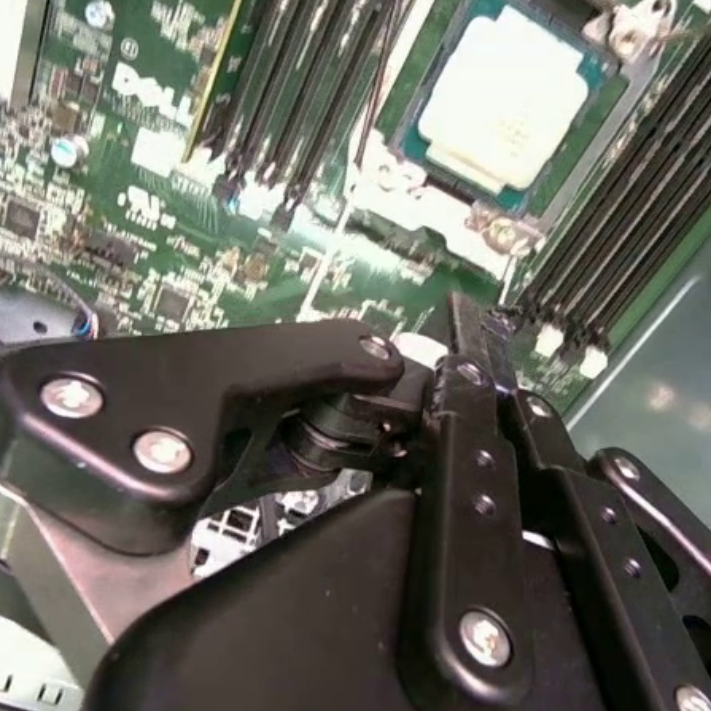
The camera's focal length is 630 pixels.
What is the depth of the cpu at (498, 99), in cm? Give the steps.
True span ≈ 4.4 cm
Edges: (444, 66), (563, 139)
Apparent span = √((563 − 444)² + (139 − 66)²) = 140 px
Depth = focal length × true span ÷ apparent span = 630 × 4.4 ÷ 140 = 19.8 cm
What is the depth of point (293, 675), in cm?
5.7
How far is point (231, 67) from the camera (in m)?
0.181
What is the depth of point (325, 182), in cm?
21.7
